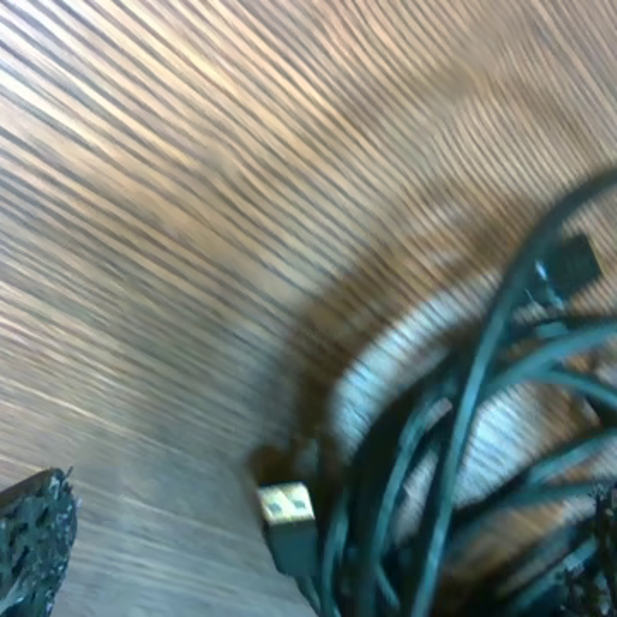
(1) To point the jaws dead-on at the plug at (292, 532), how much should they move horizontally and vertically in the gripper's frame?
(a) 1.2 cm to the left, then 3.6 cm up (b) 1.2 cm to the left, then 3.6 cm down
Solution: b
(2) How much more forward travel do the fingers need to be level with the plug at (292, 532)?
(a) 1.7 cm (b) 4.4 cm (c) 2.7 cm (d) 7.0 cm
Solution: c
